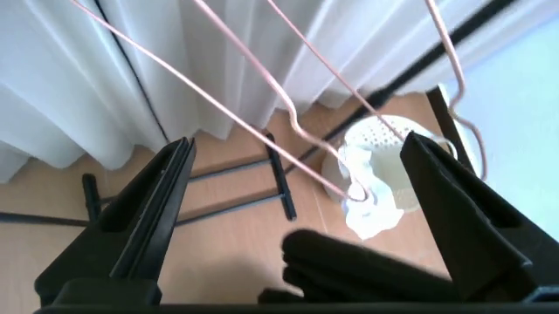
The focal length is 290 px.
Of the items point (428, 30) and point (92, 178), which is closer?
point (428, 30)

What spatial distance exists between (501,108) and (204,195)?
4.498ft

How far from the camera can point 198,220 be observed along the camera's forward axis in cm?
119.8

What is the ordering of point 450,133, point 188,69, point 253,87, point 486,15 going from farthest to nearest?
1. point 450,133
2. point 253,87
3. point 188,69
4. point 486,15

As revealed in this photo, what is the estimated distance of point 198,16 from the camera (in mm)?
623

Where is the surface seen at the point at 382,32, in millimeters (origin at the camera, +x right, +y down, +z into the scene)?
(328, -396, 908)

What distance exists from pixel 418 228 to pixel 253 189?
2.739ft

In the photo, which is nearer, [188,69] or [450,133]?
[188,69]

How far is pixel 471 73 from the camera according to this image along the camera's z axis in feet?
4.505

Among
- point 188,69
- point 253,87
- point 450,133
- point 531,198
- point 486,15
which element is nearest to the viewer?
point 486,15

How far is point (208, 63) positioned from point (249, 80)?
0.222m

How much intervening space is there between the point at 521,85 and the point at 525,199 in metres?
0.502

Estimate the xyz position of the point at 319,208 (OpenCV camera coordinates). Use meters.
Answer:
(0.189, 0.240, 1.337)

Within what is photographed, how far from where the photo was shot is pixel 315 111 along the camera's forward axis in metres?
1.480

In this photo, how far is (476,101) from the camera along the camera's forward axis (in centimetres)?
138.1

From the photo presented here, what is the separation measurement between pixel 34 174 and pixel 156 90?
0.783 meters

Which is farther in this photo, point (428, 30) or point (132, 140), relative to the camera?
point (132, 140)

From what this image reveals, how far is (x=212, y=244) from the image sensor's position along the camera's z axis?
1.189m

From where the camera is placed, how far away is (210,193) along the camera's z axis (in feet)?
4.097

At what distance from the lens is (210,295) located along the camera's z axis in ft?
3.686

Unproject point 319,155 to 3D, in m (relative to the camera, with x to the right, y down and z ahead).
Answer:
(0.198, -0.008, 1.404)

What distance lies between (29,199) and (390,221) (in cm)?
138.3

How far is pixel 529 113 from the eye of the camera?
117.8 cm
